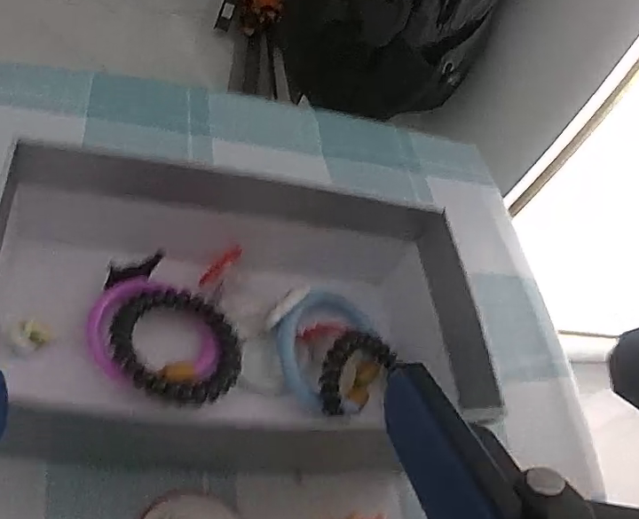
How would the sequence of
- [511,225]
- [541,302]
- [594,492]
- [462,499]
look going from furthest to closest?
[511,225]
[541,302]
[594,492]
[462,499]

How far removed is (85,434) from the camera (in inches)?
5.59

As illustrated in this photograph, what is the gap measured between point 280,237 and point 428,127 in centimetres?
45.3

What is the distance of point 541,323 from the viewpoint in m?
0.326

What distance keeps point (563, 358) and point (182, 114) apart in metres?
0.275

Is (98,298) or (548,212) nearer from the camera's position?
(98,298)

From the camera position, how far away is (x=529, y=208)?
0.532 metres

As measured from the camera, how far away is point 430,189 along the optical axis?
1.164 feet

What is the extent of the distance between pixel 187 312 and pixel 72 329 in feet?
0.156

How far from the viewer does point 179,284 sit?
0.747ft

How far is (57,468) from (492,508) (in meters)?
0.152

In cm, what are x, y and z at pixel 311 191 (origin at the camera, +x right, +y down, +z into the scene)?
(-0.3, -2.7, 21.8)

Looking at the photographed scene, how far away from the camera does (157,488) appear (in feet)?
0.591

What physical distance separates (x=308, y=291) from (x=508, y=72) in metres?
0.394

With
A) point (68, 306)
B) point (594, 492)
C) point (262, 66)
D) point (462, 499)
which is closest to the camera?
point (462, 499)

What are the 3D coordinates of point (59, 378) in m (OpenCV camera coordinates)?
(-0.094, 0.046, 0.182)

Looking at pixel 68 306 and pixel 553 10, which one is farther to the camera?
pixel 553 10

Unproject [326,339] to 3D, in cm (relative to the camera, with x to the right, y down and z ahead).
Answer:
(0.3, 3.4, 23.1)

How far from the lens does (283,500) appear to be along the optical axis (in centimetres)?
19.9

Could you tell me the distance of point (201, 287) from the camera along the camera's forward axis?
0.755 ft

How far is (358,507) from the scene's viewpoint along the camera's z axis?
0.211m

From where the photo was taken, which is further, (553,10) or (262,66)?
(262,66)

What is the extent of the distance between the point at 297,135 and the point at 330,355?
0.529ft
